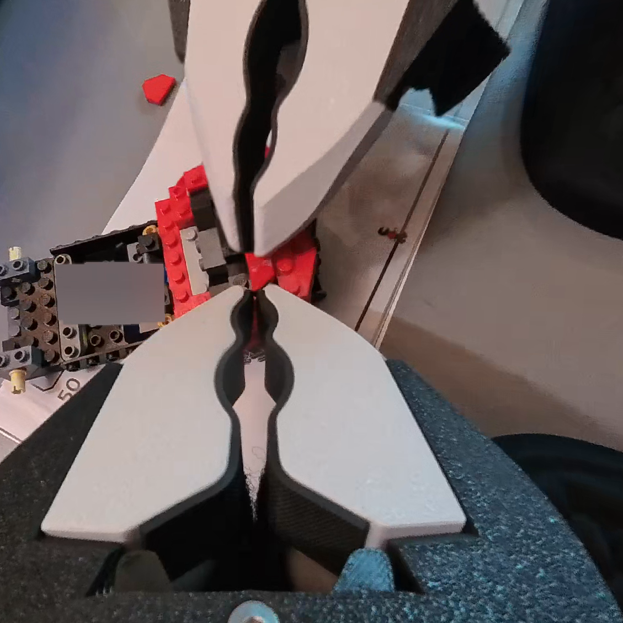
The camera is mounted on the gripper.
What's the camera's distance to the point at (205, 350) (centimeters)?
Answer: Somewhere near 9.7 cm.
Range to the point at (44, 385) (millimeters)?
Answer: Around 165 mm.
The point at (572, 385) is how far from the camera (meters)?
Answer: About 0.163 m.
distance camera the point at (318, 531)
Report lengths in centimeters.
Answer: Close to 6.9 cm.
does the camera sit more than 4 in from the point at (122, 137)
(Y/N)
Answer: Y
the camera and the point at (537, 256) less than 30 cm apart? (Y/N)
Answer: Y
